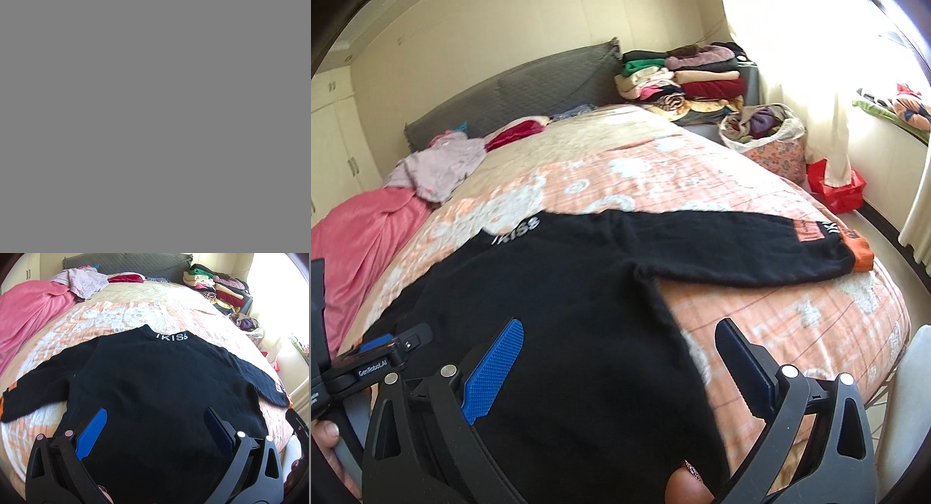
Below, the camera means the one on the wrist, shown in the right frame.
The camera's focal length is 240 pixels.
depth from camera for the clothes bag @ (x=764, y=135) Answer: 108.1cm
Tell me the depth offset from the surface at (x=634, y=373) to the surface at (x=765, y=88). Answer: 98.6cm
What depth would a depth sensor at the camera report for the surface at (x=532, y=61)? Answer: 147.7cm
